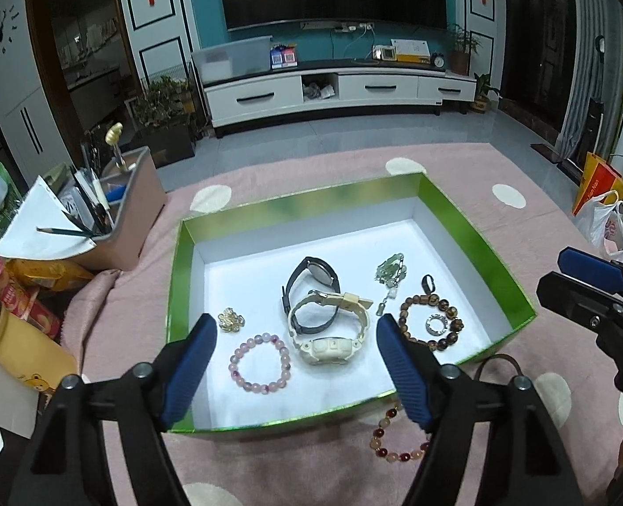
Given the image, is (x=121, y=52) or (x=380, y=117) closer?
(x=380, y=117)

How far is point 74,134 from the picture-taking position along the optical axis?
154.8 cm

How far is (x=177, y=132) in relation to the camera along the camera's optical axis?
1340 millimetres

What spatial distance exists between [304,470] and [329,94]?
73.57 inches

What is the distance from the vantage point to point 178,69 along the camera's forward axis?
54.84 inches

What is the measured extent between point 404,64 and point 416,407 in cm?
209.9

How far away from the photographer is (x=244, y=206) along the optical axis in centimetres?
26.1

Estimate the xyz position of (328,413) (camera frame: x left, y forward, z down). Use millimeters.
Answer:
(-11, 136, 92)

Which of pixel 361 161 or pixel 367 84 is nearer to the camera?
pixel 361 161

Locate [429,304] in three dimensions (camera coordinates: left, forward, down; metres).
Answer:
(-0.118, 0.250, 0.052)

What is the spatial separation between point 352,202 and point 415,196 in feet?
0.275

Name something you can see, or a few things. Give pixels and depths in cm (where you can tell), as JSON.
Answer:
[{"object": "yellow bottle", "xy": [18, 346]}, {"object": "brown bead bracelet", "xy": [456, 325]}, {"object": "green box", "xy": [181, 275], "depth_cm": 22.2}, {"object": "gold charm", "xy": [230, 319], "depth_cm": 24.2}, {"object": "pink bead bracelet", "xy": [260, 363]}, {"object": "black watch", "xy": [316, 272], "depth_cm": 26.9}]

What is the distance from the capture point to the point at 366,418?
188 mm

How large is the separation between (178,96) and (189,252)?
1.720m

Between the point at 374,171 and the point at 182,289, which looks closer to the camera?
the point at 182,289

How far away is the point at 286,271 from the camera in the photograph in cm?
29.3

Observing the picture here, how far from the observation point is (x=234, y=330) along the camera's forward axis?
245 mm

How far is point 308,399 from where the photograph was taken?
0.200 meters
